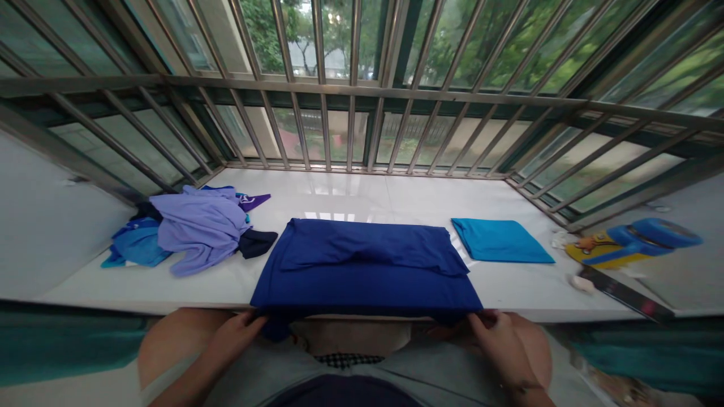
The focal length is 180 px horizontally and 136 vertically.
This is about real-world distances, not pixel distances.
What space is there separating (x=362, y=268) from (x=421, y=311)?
195mm

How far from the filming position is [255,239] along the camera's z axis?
0.51 metres

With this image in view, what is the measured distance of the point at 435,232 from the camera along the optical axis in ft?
1.84

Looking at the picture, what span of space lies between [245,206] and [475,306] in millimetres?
778

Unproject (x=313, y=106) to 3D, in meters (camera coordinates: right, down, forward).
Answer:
(-0.166, -0.464, 0.672)

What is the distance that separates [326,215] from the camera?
1.27 m

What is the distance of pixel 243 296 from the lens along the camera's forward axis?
407 millimetres

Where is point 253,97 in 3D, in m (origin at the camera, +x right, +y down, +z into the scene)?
(-0.355, -0.458, 0.604)

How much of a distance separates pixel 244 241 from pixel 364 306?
0.39 metres

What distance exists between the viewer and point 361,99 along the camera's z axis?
2.053ft

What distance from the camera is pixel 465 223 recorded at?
0.60m

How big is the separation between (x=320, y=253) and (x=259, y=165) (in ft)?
2.21

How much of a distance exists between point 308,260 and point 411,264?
276 millimetres

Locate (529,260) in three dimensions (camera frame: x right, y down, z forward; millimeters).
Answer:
(508, 242, 516)

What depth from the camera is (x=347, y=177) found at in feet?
2.98

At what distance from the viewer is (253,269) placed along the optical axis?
46.2cm

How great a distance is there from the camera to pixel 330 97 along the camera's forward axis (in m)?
0.62
